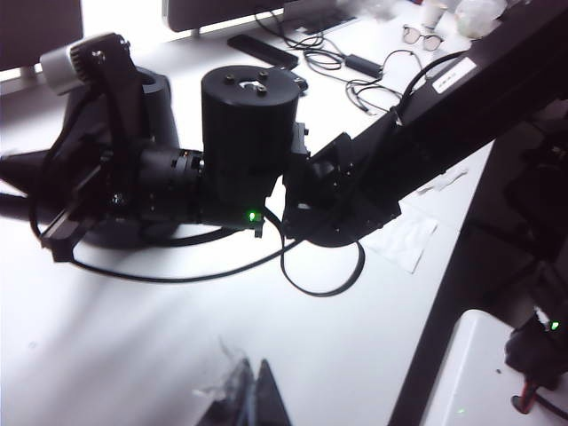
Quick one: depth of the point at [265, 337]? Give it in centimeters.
41.1 centimeters.
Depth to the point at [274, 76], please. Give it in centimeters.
24.8 centimeters.
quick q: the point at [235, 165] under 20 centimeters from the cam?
No.
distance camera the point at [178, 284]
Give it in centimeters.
43.4 centimeters.
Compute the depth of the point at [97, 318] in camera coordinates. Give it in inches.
15.2 inches.
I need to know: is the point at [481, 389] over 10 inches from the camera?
Yes.
